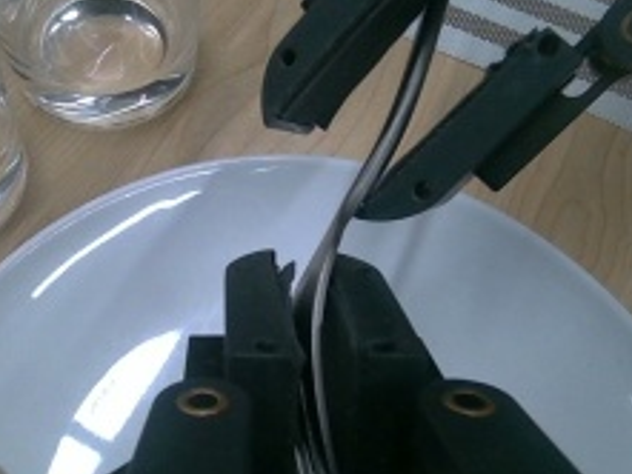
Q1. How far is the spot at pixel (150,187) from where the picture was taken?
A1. 166 millimetres

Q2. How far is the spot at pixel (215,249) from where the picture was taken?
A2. 174 millimetres

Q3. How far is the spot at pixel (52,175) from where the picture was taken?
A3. 190 millimetres

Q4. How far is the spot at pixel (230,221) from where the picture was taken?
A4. 175 millimetres

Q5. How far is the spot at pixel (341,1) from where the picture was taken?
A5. 106 millimetres

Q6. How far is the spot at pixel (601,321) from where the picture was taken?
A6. 172 millimetres

